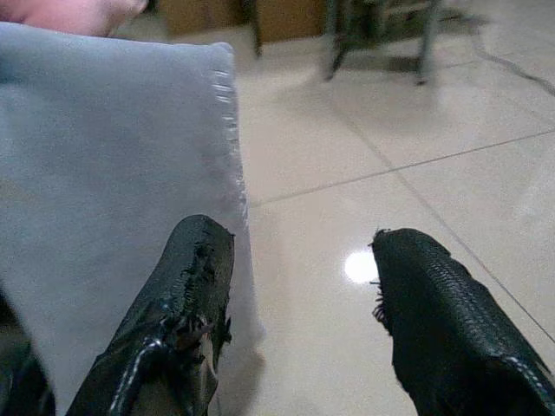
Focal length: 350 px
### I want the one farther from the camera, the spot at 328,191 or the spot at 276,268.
spot at 328,191

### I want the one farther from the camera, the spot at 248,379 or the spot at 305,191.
spot at 305,191

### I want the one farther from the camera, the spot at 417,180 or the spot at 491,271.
spot at 417,180

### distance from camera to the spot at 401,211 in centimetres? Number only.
84.3

